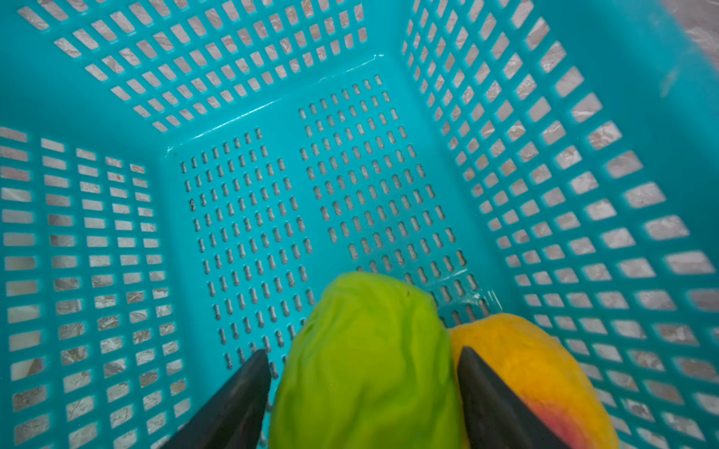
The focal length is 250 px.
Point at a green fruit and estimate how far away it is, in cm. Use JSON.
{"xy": [368, 390], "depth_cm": 7.5}
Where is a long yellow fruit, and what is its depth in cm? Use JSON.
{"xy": [537, 368], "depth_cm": 9.2}
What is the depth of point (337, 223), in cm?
17.6
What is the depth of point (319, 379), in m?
0.076
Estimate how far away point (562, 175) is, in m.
0.108
